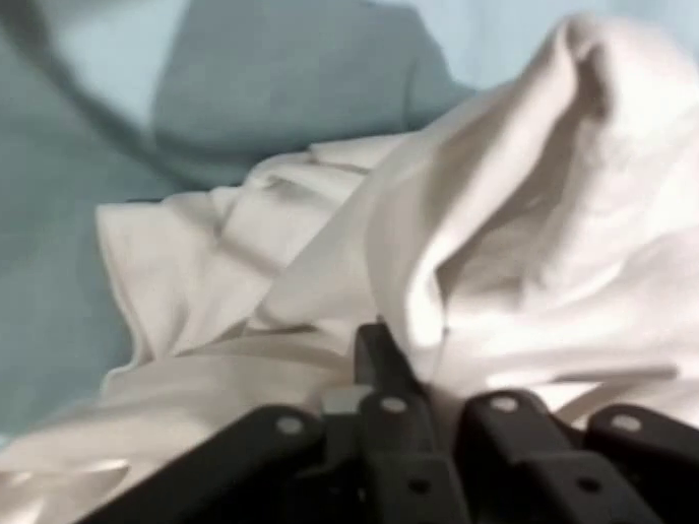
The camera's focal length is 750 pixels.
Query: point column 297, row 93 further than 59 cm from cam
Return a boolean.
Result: false
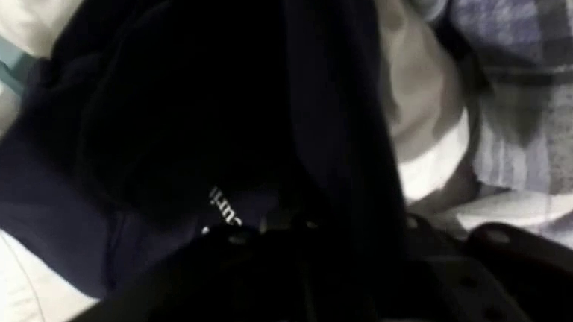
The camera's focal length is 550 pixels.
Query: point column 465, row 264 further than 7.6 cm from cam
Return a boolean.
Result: true
